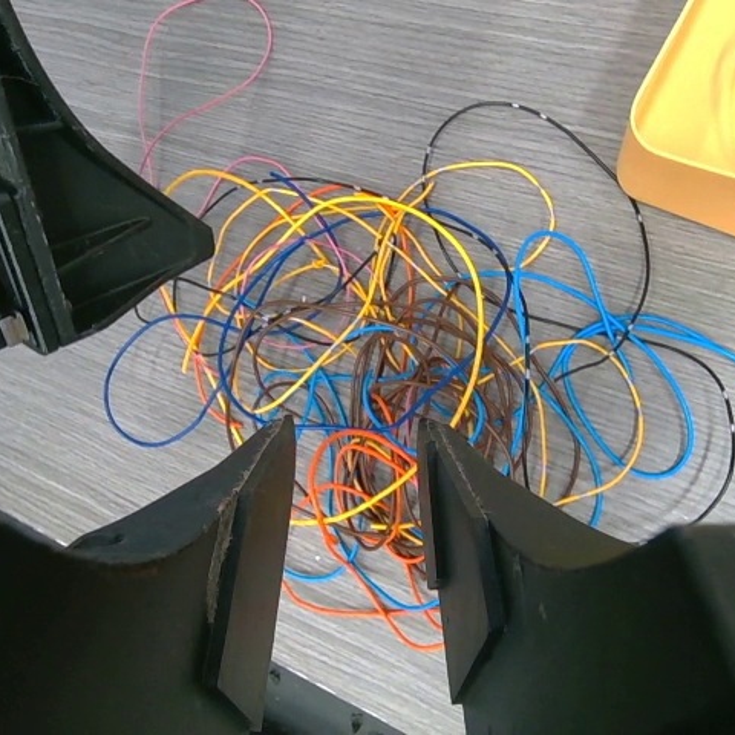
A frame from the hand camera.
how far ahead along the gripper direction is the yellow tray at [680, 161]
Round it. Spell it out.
Nine centimetres.
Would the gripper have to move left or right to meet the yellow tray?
Right.
